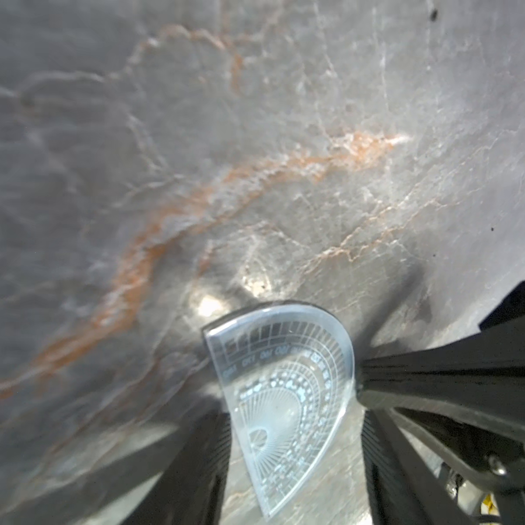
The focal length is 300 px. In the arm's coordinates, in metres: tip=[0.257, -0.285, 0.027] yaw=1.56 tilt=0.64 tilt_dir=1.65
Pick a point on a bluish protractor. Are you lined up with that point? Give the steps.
Bluish protractor: at (278, 399)
Where the gripper would land if lowered straight down: (265, 395)
Offset right in the picture ≈ 0.005 m
Offset up in the picture ≈ -0.005 m
Picture right, in the arm's axes = (cos(yaw), sin(yaw)) = (cos(1.56), sin(1.56)) = (0.011, 1.000)
Picture up, in the arm's axes = (-sin(yaw), cos(yaw)) = (-1.000, 0.011)
Move = offset right × picture right + offset up × picture up = 0.005 × (0.011, 1.000) + (-0.005) × (-1.000, 0.011) = (0.005, 0.005) m
Target = tip + move = (0.257, -0.285) + (0.005, 0.005) = (0.262, -0.280) m
Distance to move = √(0.005² + 0.005²) = 0.007 m
Lined up (within 0.02 m)? 0.007 < 0.02, so yes
